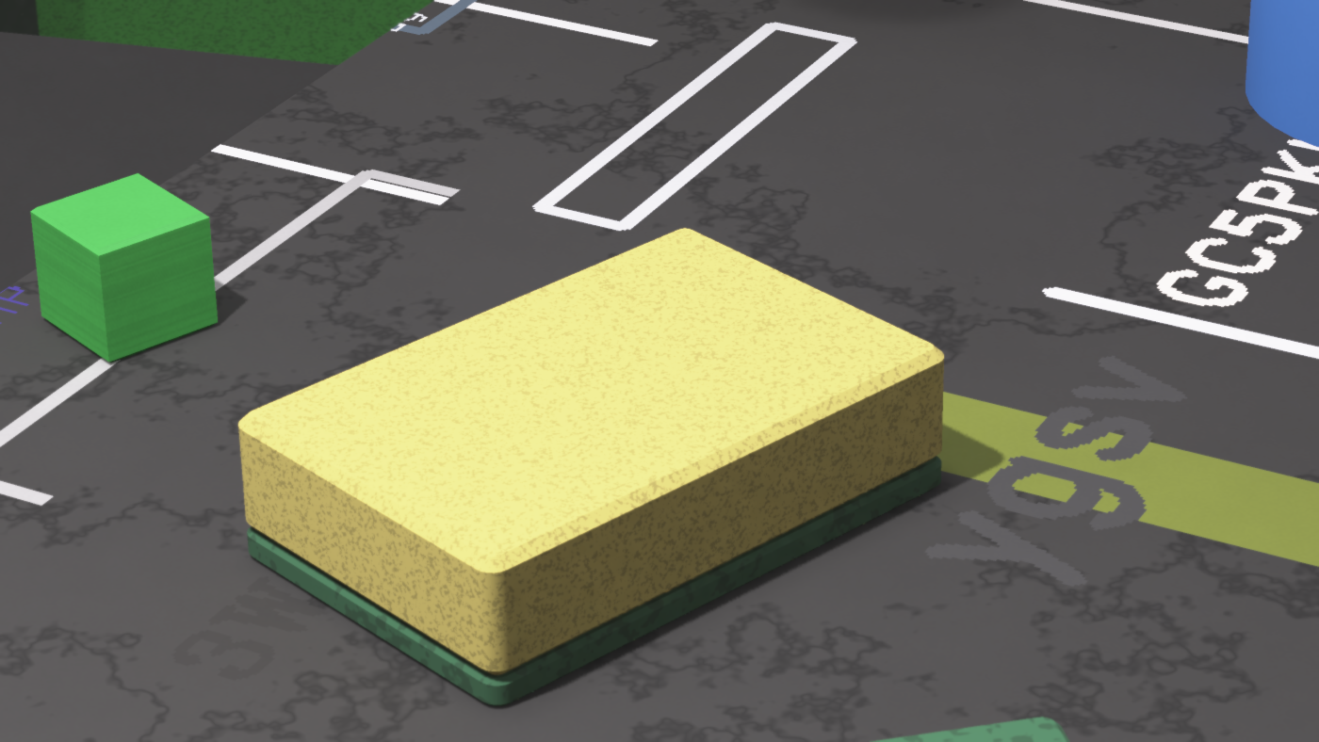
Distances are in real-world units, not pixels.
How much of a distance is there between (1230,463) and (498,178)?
0.650 ft

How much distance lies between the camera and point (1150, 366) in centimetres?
76.7

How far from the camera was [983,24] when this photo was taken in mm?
921

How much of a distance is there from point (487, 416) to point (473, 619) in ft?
0.166

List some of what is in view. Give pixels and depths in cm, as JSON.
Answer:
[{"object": "block", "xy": [124, 266], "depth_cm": 76.7}]

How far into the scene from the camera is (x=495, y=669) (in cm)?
65.7

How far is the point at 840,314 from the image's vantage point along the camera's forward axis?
28.54 inches

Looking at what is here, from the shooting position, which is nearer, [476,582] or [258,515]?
[476,582]

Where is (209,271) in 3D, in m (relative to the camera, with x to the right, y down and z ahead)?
(-0.094, -0.021, 0.782)

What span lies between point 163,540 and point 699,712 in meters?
0.118

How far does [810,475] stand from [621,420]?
0.122ft

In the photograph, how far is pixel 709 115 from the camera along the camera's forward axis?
877 mm

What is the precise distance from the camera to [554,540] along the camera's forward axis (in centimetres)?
65.5

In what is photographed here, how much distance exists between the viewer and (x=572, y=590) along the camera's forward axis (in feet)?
2.173

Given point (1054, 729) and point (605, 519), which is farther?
point (605, 519)

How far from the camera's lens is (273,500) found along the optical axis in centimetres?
69.3

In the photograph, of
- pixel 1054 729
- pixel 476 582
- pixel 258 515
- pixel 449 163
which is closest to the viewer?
pixel 1054 729

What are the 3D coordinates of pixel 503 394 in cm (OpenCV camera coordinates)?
(-2.9, 0.4, 69.9)
